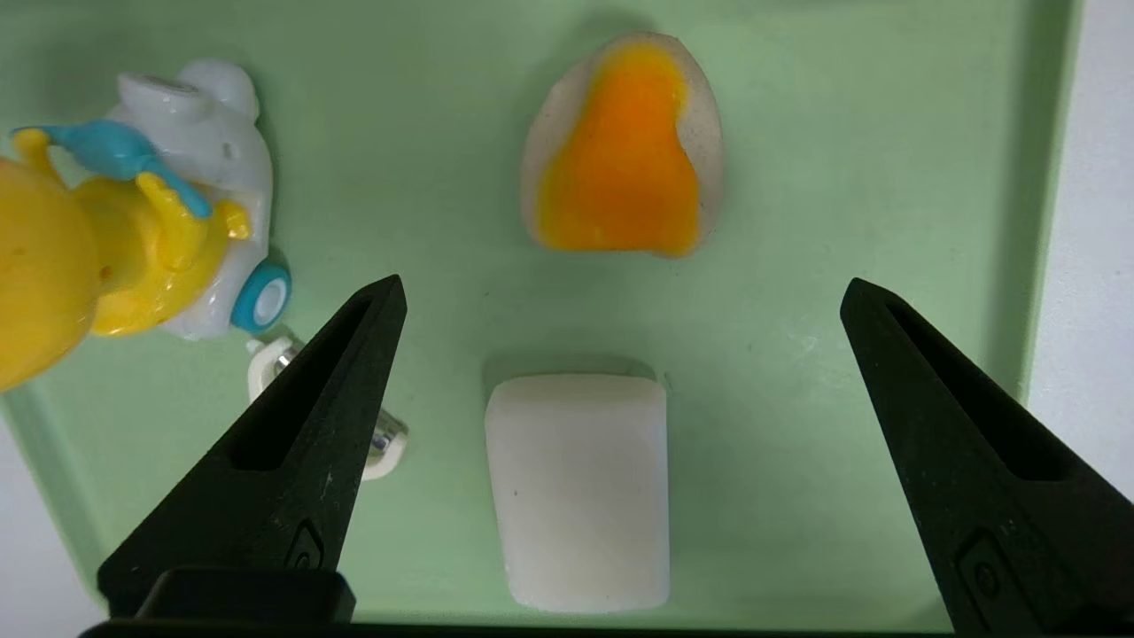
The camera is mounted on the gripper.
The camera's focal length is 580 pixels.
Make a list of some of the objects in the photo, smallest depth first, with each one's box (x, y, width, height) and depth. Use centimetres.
- yellow and white toy: [520, 33, 204, 225], 13.3 cm
- yellow and white toy: [0, 60, 291, 332], 15.5 cm
- green tray: [0, 0, 1077, 630], 16.9 cm
- white rectangular block: [485, 375, 184, 238], 18.6 cm

